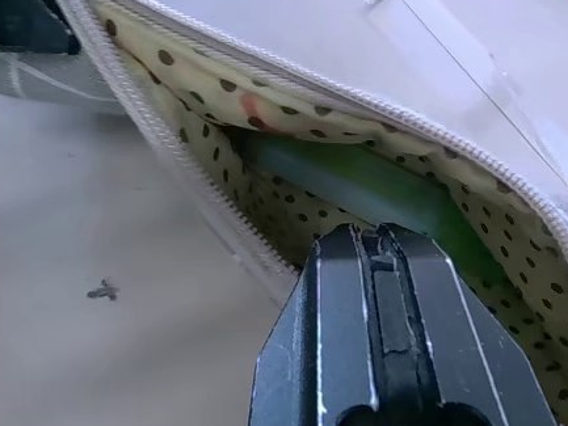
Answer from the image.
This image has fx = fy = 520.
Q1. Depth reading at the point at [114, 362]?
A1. ~15.5 cm.

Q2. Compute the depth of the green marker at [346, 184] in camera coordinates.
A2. ~12.7 cm.

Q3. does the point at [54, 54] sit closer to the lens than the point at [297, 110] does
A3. No.

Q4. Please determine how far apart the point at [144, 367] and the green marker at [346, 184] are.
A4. ~8.3 cm.

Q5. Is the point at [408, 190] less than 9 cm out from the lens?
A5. No.

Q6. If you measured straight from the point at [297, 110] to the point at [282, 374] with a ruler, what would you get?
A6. ~6.2 cm.

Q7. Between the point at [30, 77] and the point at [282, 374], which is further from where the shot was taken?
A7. The point at [30, 77].

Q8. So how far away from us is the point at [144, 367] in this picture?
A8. ~15.6 cm.

